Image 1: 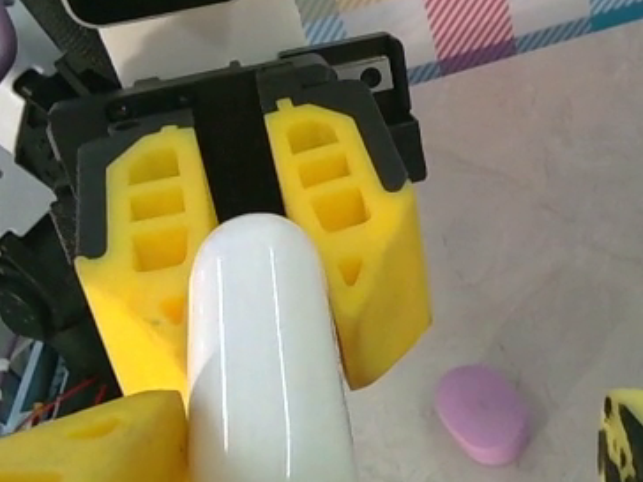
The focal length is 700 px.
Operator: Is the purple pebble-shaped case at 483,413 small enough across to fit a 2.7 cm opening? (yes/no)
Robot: no
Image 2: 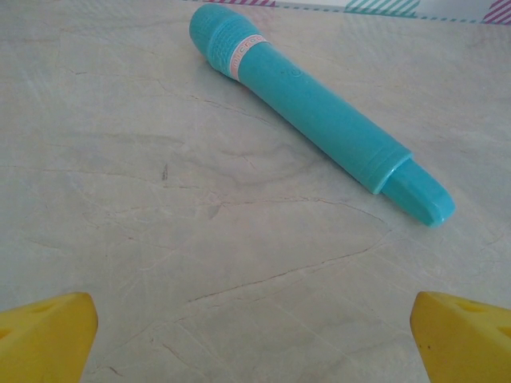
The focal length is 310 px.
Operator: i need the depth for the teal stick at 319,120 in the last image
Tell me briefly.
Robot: 19.7 cm, roughly.
